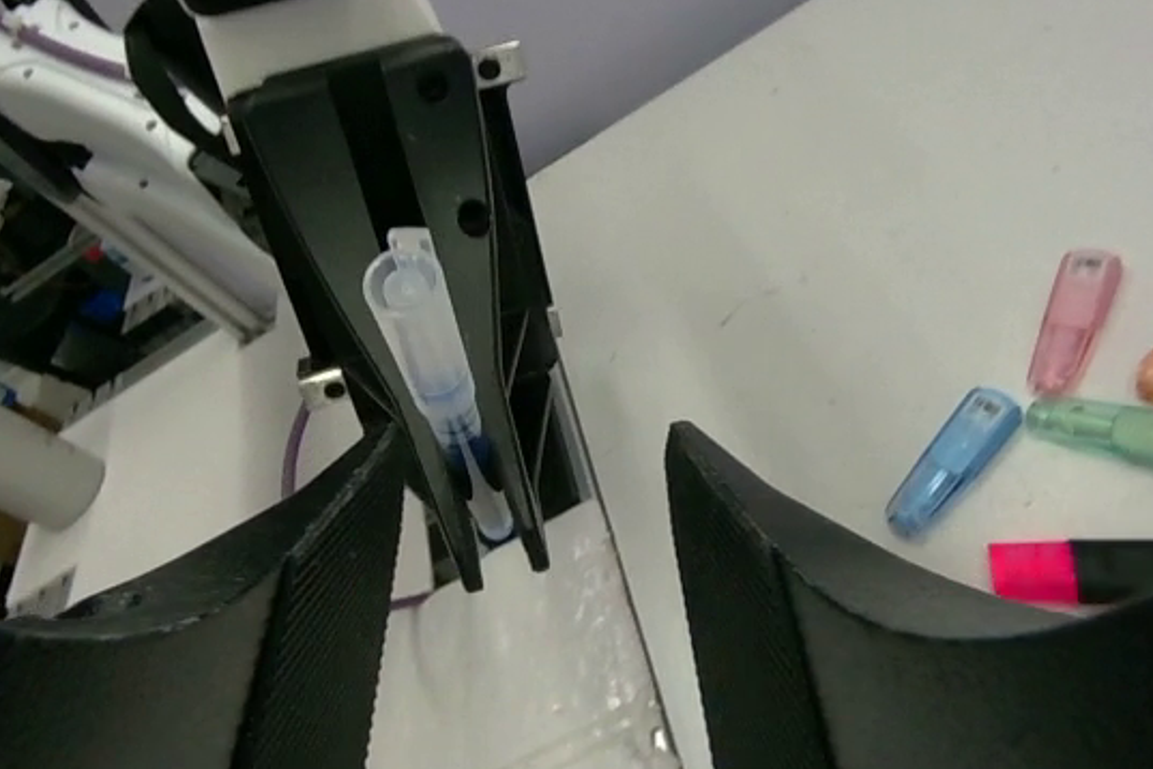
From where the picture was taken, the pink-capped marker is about 42.4 cm away.
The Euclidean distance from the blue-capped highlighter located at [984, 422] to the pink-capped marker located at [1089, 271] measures 9.8 cm.
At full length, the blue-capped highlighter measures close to 8.5 cm.
